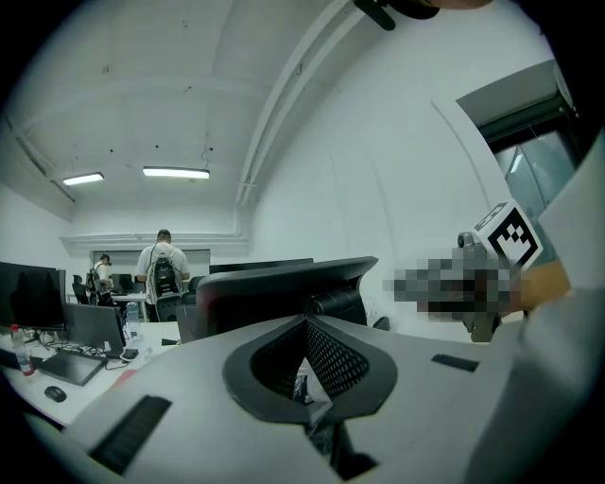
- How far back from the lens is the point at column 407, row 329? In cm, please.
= 57.9
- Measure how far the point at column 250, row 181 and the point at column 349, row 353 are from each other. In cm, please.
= 290.6
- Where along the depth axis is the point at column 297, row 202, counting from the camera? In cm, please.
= 158.3
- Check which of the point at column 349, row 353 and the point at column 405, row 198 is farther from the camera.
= point at column 405, row 198
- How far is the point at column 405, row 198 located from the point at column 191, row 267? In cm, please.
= 423.4
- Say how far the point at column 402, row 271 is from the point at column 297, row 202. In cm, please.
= 126.3
